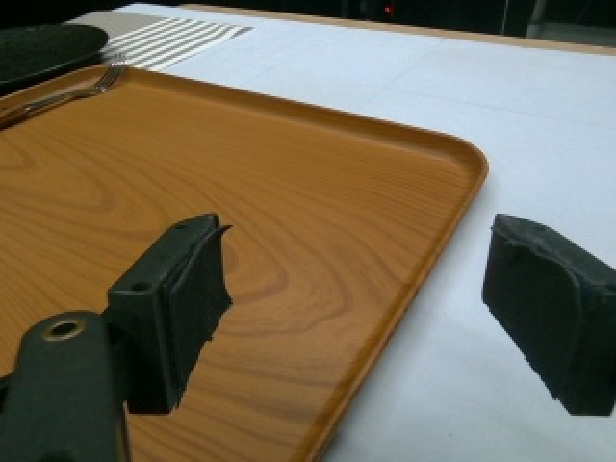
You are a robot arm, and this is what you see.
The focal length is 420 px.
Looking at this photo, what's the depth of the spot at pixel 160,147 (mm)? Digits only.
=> 284
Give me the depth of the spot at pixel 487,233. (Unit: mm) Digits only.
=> 205
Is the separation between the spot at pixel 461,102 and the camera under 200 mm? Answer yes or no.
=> no
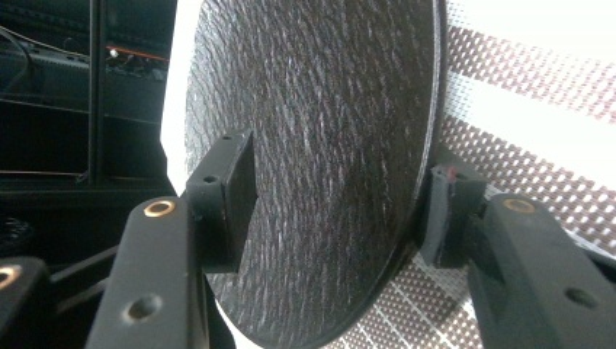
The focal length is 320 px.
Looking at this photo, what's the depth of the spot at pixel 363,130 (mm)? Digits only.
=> 101
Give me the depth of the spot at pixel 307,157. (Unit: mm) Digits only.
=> 120
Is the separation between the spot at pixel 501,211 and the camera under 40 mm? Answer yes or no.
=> no
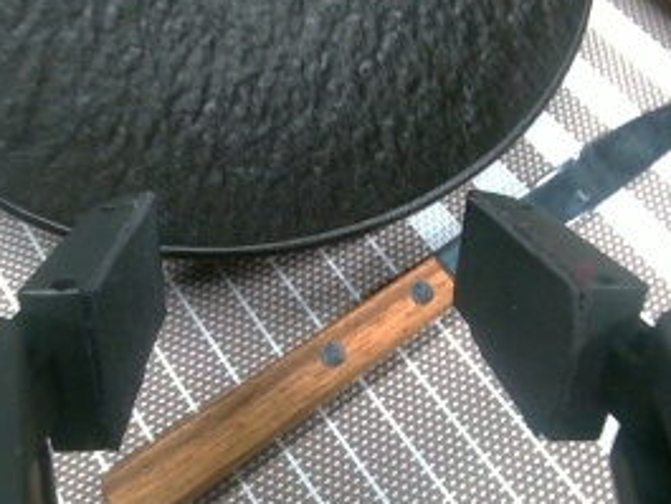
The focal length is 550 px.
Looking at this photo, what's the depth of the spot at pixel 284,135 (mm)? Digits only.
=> 195
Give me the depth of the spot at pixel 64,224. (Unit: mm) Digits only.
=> 170
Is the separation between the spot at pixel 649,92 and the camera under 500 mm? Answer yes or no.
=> yes
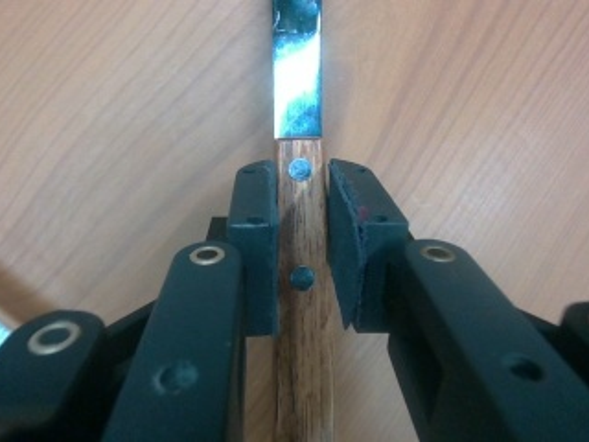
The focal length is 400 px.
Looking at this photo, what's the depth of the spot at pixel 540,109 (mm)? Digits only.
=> 158
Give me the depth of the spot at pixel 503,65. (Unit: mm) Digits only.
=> 160
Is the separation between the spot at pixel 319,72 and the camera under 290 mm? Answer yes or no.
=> yes
